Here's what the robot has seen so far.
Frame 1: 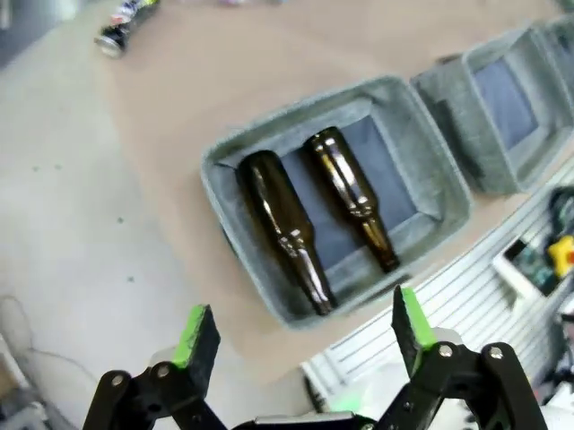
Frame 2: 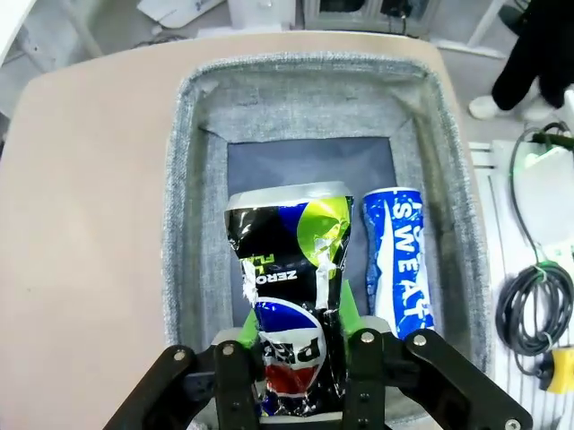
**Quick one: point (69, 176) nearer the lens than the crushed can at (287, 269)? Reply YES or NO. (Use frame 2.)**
NO

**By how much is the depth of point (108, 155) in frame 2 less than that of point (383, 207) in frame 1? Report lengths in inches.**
4.5 inches

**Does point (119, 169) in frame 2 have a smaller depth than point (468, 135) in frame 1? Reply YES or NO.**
YES

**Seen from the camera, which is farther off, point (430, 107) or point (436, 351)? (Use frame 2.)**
point (430, 107)

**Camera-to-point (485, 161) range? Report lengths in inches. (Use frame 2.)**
17.9 inches

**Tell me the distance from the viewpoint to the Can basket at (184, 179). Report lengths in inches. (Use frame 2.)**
9.2 inches

